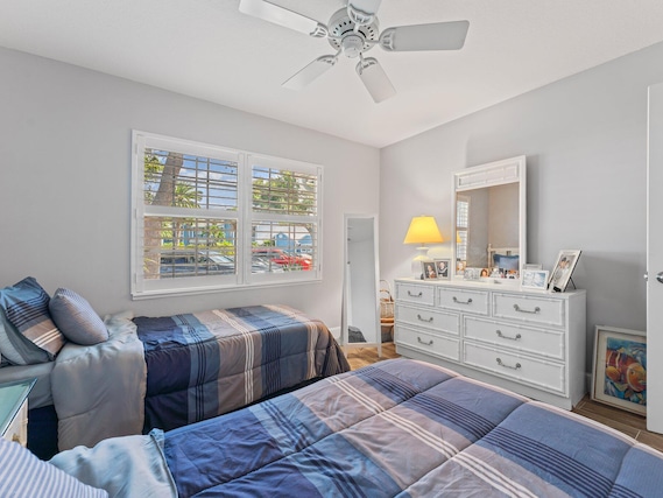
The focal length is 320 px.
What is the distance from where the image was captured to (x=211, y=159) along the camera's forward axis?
10.0 feet

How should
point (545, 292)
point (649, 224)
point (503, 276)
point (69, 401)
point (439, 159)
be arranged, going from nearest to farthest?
1. point (69, 401)
2. point (649, 224)
3. point (545, 292)
4. point (503, 276)
5. point (439, 159)

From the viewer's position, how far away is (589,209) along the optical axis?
2459 mm

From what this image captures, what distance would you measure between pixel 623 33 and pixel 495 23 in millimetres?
878

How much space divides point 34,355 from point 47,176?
1393 millimetres

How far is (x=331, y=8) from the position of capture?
6.02 ft

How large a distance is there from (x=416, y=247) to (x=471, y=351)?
1429mm

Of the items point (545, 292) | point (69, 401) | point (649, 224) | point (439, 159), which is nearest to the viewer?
point (69, 401)

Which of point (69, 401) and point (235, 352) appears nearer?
point (69, 401)

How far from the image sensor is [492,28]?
196 centimetres

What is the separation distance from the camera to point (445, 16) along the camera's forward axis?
1.89 metres

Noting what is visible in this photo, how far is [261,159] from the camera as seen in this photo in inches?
131

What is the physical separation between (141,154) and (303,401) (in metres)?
2.52

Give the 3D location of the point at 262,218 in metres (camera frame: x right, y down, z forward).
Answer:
(-0.72, -0.32, 3.37)

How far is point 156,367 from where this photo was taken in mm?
1921

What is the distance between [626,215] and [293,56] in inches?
105

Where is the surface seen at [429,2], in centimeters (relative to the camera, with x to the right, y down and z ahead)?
(55, -139, 179)

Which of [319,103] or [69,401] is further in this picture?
[319,103]

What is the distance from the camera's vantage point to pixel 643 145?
2.19 metres

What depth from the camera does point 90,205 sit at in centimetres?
252

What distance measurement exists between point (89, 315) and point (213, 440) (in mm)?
1487

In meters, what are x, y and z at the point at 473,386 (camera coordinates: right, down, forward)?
(0.58, 0.56, 1.29)

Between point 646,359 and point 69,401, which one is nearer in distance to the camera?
point 69,401
